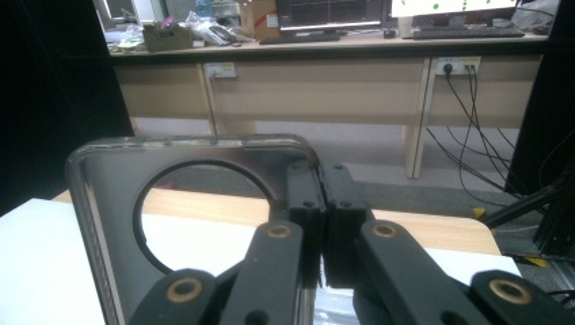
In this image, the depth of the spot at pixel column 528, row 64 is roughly 124 cm.
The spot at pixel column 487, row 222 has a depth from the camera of 119 cm.
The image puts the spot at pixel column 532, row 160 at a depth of 119 cm.
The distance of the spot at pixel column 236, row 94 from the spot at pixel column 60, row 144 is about 89 cm.
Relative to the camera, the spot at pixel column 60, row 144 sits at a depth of 131 cm.
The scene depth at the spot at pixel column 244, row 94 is 170 cm.
